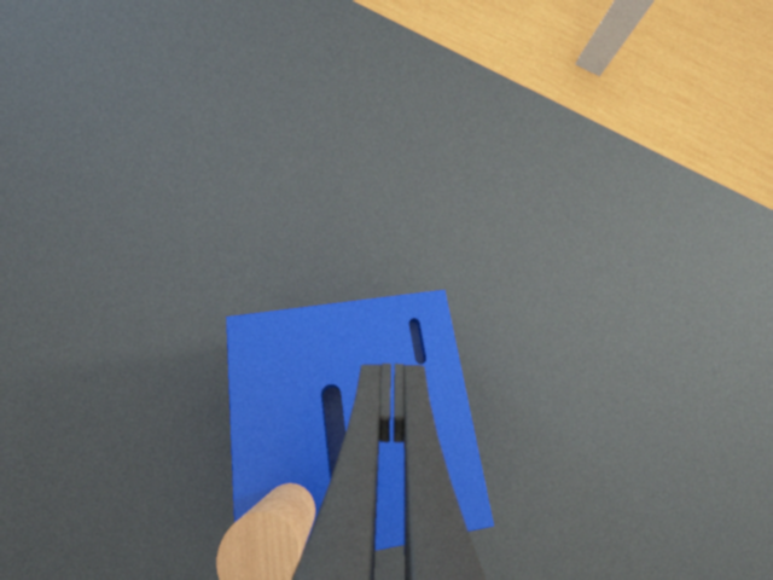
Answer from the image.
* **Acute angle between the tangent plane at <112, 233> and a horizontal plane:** 0 degrees
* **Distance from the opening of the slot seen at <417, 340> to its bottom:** 0.9 cm
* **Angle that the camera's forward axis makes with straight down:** 19 degrees
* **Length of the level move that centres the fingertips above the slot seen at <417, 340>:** 3.8 cm
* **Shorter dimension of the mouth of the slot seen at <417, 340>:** 0.6 cm
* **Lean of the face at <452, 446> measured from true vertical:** 90 degrees
